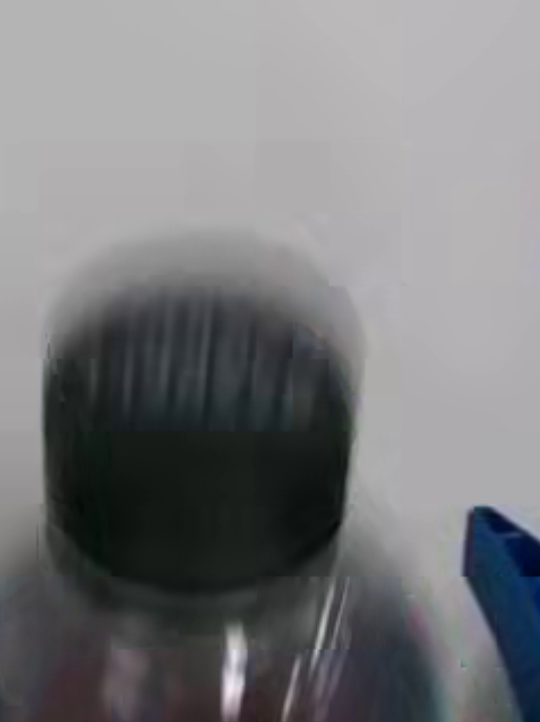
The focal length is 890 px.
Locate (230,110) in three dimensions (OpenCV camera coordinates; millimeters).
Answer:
(-9, -58, 202)

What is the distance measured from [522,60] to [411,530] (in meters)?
0.155

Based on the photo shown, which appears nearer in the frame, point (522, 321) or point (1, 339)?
point (1, 339)

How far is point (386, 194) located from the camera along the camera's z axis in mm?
232

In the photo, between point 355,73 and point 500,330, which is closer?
point 355,73

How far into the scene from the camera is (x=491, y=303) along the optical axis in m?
0.268

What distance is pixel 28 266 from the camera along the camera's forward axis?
19.9 cm

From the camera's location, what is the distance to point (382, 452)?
0.280 meters

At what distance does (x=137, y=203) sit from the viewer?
0.203m

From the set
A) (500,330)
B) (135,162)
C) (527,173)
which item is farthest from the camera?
(500,330)

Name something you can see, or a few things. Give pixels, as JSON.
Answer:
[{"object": "blurred bottle", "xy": [198, 557]}]

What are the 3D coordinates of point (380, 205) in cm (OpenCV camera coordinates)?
(2.9, -4.1, 23.3)

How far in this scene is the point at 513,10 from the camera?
221 mm

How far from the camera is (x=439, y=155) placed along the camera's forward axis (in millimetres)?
233

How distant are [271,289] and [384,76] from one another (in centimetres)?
6.0

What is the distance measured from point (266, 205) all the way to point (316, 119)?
24 mm

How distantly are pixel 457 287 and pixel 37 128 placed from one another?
5.12 inches

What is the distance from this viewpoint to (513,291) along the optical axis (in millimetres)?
269
